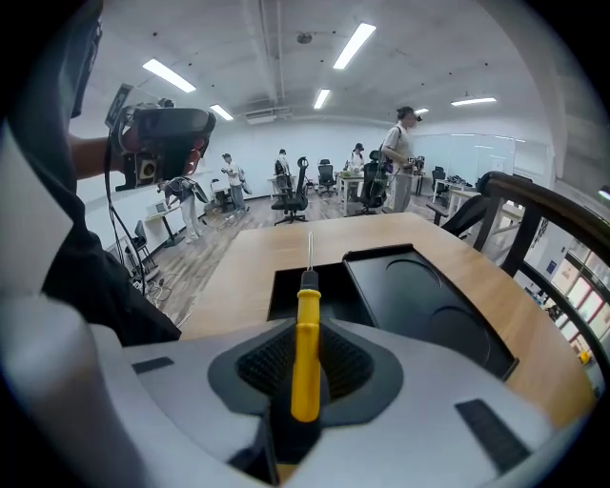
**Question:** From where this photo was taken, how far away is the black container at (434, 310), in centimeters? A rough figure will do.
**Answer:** 13 cm.

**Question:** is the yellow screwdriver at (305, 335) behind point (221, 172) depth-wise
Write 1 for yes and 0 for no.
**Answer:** 0

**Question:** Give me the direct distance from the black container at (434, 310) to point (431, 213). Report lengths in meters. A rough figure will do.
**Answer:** 4.03 m.

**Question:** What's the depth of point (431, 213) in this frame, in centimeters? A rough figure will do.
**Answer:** 279 cm.

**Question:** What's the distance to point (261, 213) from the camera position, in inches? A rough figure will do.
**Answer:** 140 in.

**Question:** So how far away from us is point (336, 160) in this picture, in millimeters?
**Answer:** 4618 mm.

